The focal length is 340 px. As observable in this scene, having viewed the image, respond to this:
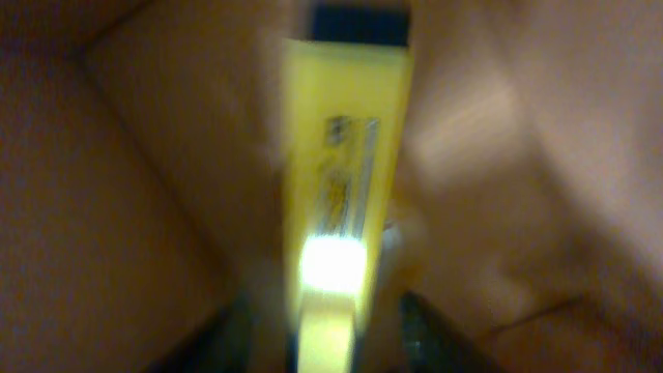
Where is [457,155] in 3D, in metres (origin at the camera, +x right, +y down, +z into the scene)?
(0.049, -0.011, 0.128)

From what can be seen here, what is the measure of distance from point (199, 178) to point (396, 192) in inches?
3.05

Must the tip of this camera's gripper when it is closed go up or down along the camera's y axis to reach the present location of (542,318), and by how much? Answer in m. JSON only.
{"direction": "down", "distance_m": 0.025}

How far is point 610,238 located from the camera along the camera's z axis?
139mm

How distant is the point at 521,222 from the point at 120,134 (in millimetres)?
161

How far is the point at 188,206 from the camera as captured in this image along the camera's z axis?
0.135m

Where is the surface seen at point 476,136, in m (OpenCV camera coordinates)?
(0.056, -0.018, 0.126)

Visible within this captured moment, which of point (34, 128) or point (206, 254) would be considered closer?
point (34, 128)

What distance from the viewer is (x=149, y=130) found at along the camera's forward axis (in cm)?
12.6

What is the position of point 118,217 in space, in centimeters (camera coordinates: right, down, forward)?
(-7.1, 1.1, 11.3)

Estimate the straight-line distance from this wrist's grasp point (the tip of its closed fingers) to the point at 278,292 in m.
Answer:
0.056

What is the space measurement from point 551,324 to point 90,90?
21.4 centimetres

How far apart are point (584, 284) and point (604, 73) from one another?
8.8 cm

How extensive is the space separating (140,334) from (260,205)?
0.058 meters

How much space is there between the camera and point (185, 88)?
0.121 metres

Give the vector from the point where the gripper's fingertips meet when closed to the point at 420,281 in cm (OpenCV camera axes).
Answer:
(4.0, 0.7, 5.0)

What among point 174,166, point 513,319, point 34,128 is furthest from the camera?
point 513,319

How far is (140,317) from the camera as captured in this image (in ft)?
0.346

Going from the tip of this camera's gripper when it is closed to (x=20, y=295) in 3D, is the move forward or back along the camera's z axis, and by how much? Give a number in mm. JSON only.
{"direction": "back", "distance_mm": 17}

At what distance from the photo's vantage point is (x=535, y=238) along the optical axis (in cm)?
13.8

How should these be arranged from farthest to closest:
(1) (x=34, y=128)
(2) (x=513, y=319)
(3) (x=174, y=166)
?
(2) (x=513, y=319), (3) (x=174, y=166), (1) (x=34, y=128)

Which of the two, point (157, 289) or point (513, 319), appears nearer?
point (157, 289)

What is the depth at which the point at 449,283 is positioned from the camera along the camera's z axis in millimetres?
145

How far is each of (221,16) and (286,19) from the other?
22mm

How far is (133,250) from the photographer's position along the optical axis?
0.113 meters

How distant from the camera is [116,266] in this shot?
0.105 meters
